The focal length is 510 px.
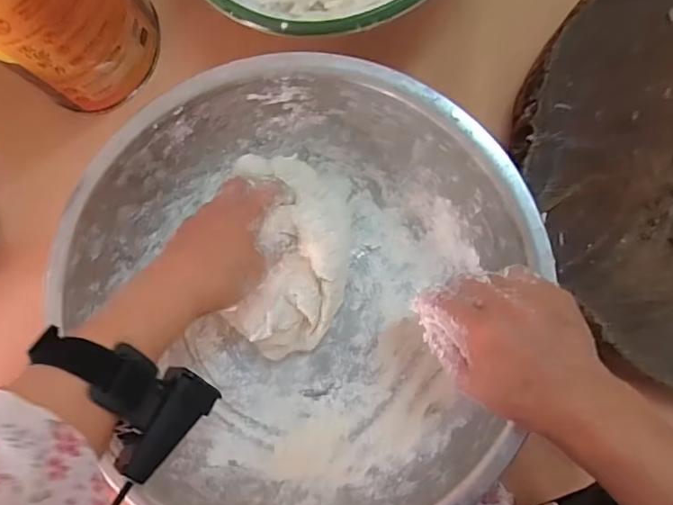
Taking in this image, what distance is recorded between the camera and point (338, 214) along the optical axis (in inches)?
16.49

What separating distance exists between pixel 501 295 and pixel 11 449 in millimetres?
265

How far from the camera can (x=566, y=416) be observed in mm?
278

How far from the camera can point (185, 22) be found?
480 millimetres

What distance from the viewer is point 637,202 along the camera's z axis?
15.68 inches

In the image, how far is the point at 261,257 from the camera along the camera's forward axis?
34.2 cm

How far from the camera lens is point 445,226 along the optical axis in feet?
1.369

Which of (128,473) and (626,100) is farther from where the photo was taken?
(626,100)

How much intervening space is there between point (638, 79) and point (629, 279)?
14.2 centimetres

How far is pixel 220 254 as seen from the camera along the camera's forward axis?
0.314m

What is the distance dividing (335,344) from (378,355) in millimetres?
38

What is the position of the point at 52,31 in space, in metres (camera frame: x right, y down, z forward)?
(-0.202, -0.154, 0.362)

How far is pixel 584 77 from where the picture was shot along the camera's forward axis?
1.346 ft

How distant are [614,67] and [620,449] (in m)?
0.277

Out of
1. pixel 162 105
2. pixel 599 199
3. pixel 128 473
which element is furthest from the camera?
pixel 599 199

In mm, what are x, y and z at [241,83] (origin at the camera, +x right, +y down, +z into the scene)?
(-67, -114, 362)

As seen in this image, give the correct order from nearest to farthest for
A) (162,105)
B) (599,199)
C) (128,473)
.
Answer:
(128,473), (162,105), (599,199)

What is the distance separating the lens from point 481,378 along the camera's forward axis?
30.0 centimetres

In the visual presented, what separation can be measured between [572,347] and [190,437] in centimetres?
29.7

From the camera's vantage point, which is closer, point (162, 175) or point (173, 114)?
point (173, 114)

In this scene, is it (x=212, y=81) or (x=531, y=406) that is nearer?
(x=531, y=406)

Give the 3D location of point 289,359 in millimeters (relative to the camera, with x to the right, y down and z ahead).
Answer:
(-43, 97, 441)

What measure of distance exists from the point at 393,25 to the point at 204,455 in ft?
1.318
